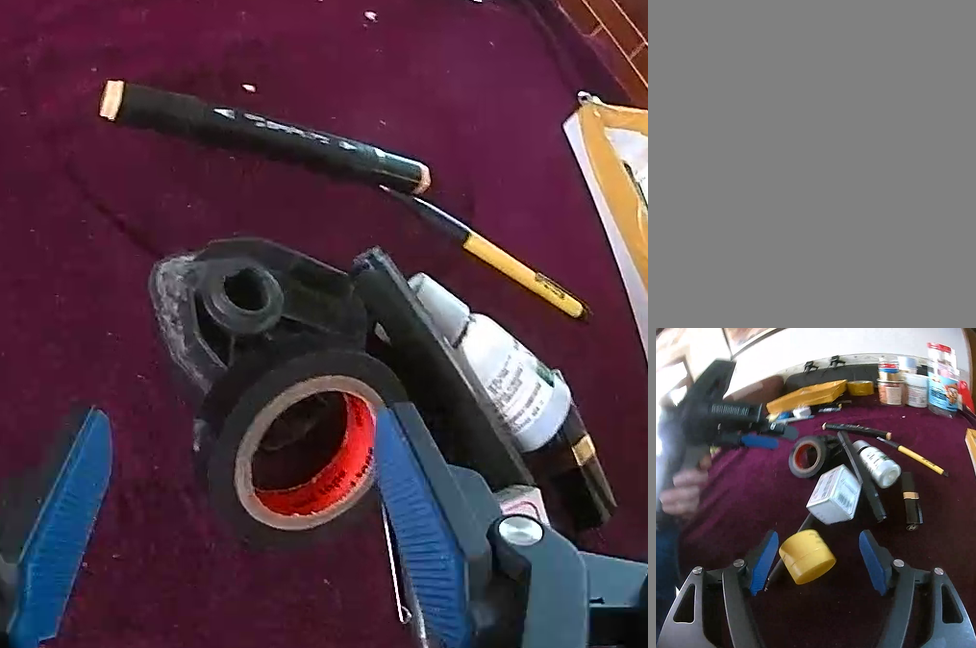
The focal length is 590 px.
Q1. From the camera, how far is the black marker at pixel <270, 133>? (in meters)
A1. Approximately 0.220 m

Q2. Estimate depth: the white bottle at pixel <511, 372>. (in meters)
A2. Approximately 0.208 m

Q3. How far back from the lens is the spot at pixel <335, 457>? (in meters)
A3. Approximately 0.179 m

